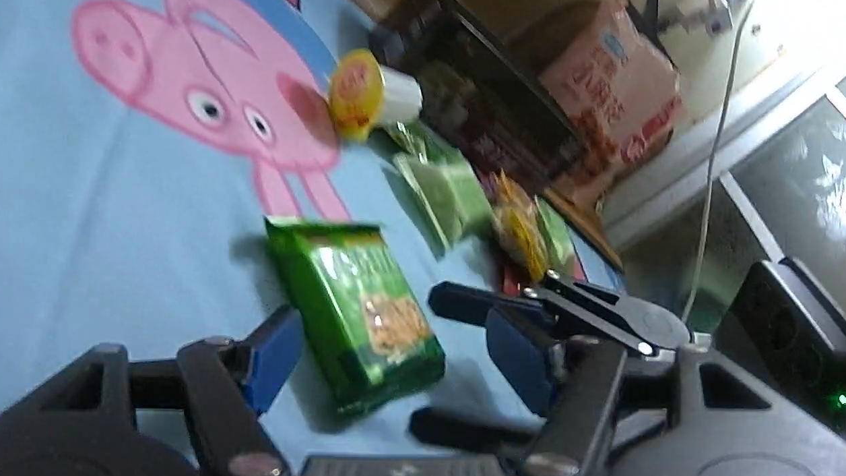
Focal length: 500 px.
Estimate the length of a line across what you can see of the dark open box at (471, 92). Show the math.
Physical span ≈ 21.8 cm
Opposite edges: (392, 8), (556, 181)
Span in pixels = sqrt((556 - 392)^2 + (181 - 8)^2) = 238 px
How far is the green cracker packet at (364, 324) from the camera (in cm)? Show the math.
Physical span ≈ 7.1 cm
Opposite edges: (320, 222), (397, 398)
Span in pixels = sqrt((397 - 320)^2 + (398 - 222)^2) = 192 px
Distance = focal length * physical span / span in pixels = 500 * 7.1 / 192 = 18.5 cm
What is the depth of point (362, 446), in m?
0.158
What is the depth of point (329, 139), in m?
0.266
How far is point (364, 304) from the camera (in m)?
0.177
